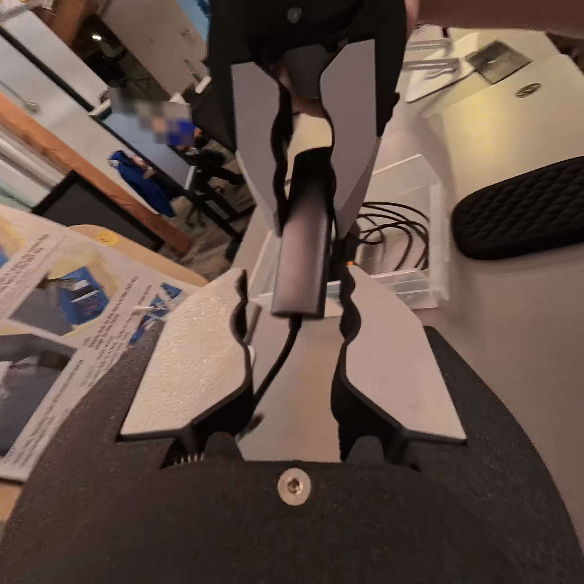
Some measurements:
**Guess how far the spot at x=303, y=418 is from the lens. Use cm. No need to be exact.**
Roughly 40 cm

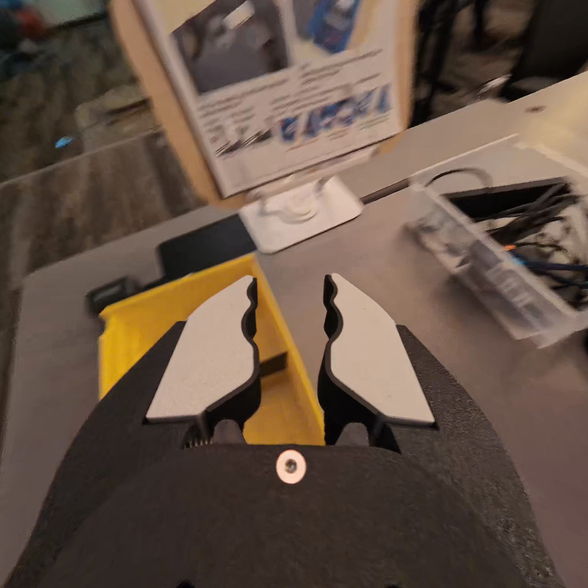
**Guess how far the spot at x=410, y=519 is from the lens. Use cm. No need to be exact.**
Roughly 4 cm

